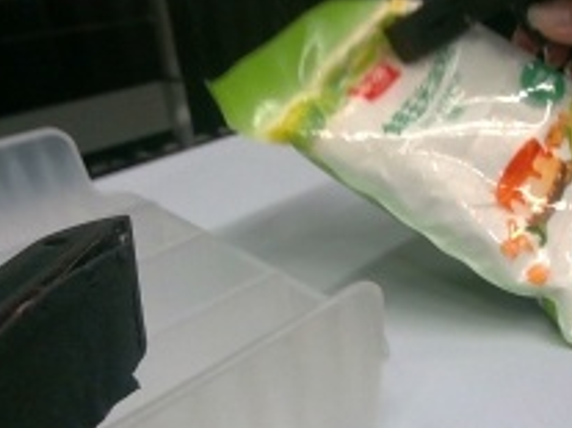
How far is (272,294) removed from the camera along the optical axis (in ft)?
0.853

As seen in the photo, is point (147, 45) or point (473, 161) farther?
point (147, 45)

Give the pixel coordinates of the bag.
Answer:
(457, 150)

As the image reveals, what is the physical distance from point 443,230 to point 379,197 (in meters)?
0.035

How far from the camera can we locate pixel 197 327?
0.282 m

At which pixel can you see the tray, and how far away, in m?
(208, 346), 0.279 m

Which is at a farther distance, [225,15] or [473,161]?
[225,15]

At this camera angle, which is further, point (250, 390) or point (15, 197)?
point (15, 197)

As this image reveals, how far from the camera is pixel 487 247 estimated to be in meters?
0.276

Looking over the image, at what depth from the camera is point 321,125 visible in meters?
0.300

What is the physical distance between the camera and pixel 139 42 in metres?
1.954

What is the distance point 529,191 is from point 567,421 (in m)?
0.109

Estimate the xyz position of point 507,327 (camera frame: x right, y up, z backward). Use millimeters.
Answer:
(110, -57, -286)

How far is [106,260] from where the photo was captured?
80 mm

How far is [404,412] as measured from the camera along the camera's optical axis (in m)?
0.246

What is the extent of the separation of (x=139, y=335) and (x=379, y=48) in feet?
0.839

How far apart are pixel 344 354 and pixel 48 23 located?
6.166 feet

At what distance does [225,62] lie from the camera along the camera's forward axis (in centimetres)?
220.2

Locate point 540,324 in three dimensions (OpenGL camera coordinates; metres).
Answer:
(0.127, -0.056, -0.285)
